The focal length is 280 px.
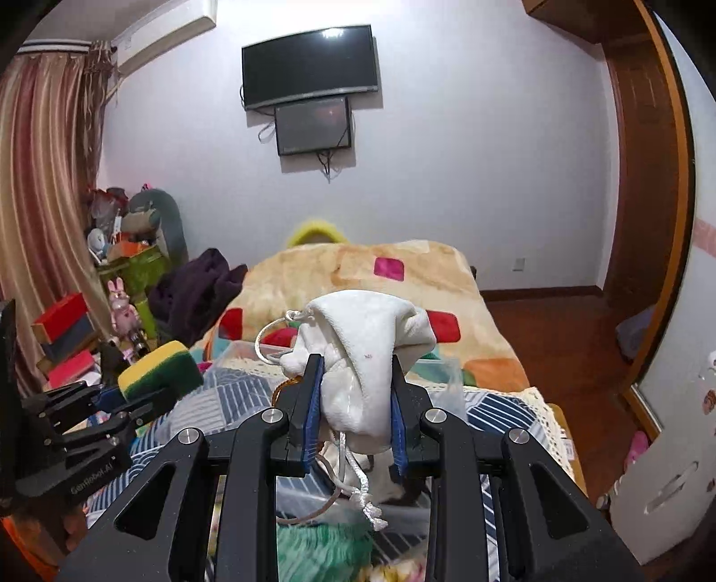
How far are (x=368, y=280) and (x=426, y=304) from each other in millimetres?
165

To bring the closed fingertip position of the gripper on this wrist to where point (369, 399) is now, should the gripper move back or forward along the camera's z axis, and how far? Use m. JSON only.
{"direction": "back", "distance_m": 0.034}

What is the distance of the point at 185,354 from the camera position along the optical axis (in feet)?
0.559

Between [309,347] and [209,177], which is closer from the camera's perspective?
[309,347]

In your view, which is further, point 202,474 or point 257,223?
point 257,223

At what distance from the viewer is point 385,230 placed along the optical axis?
1.531m

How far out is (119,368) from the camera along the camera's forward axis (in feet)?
1.864

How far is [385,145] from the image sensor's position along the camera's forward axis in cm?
130.5

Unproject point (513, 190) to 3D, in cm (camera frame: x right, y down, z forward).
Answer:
(96.7, -63.6, 134.2)

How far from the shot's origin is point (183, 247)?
5.120ft

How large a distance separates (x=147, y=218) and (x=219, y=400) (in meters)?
1.622

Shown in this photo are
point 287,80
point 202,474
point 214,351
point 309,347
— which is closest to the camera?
point 202,474

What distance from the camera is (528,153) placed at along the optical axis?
122.0cm

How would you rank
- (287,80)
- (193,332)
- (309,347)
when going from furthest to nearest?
(287,80), (193,332), (309,347)

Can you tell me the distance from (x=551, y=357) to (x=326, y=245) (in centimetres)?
124.0

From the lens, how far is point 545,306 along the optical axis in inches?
60.67

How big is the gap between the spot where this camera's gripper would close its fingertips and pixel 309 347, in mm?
25

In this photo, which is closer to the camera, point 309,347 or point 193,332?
point 309,347

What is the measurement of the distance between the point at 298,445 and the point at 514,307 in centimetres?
186.3

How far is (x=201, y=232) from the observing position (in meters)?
1.579

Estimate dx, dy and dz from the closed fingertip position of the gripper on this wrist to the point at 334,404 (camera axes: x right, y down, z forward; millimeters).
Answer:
(-7, 4, -29)

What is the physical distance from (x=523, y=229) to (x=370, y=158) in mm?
1029

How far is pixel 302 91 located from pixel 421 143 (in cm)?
69.1

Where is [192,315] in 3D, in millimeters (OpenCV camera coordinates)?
(-441, 50, 685)

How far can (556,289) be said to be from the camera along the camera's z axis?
160.3 cm

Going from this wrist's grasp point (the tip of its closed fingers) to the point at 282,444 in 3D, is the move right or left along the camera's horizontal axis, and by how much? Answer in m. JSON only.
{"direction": "left", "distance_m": 0.020}

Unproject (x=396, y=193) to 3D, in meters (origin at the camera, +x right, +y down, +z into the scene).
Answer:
(0.256, -0.571, 1.428)
